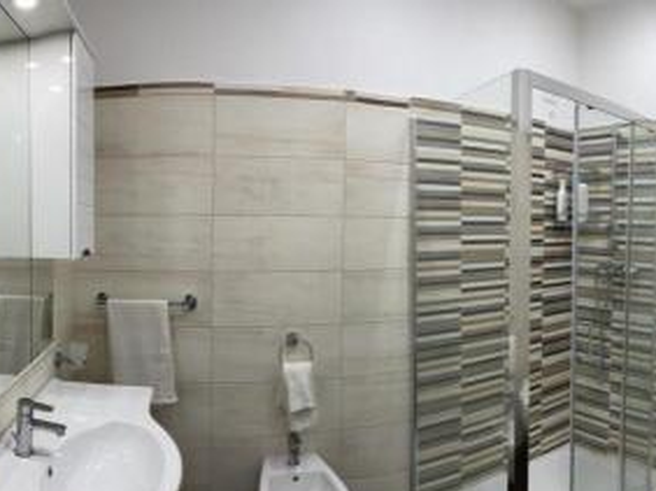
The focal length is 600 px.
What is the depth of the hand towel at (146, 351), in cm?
227.5
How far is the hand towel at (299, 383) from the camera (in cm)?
236.3
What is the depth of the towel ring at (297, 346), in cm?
244.5
